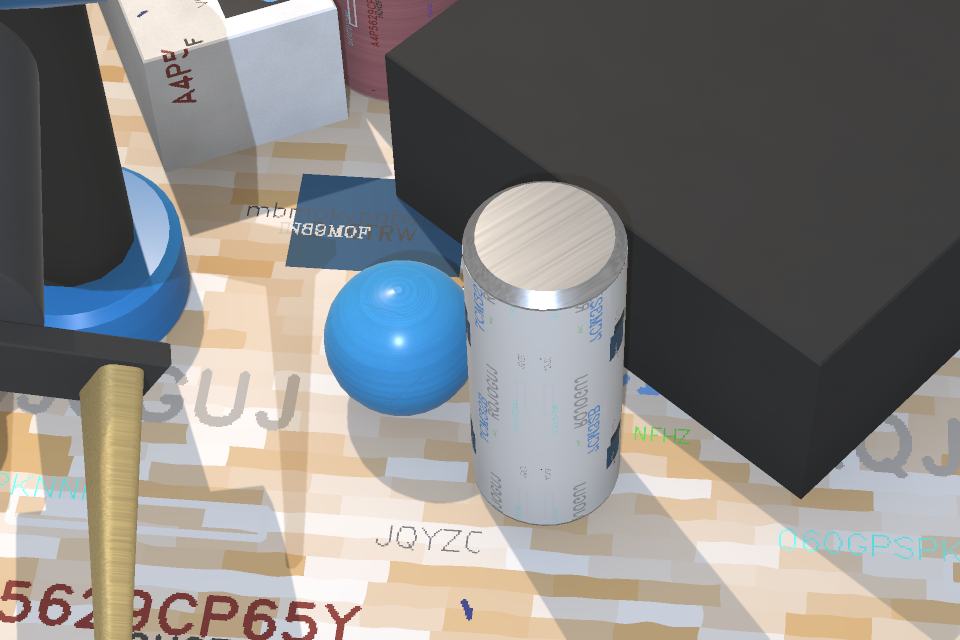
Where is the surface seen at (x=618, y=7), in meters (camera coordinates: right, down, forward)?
(0.052, -0.117, 0.891)

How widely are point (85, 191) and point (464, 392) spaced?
15.9cm

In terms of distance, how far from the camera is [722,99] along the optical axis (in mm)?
862

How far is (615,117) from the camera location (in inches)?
33.76

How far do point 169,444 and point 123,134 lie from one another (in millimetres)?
156

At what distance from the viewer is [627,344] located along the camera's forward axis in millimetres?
878

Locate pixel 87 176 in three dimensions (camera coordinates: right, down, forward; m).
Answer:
(-0.138, -0.051, 0.838)

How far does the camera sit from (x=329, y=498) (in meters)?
0.859

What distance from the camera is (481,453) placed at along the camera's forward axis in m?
0.832

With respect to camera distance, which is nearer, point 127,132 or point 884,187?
point 884,187

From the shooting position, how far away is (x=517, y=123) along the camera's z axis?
857 millimetres

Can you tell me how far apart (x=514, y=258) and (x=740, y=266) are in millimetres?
100

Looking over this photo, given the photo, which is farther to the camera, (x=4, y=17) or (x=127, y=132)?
(x=127, y=132)

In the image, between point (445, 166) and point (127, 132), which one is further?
point (127, 132)

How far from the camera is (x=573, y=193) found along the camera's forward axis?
0.768 m

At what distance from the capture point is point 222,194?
94.8 cm

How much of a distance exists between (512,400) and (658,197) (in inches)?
3.86
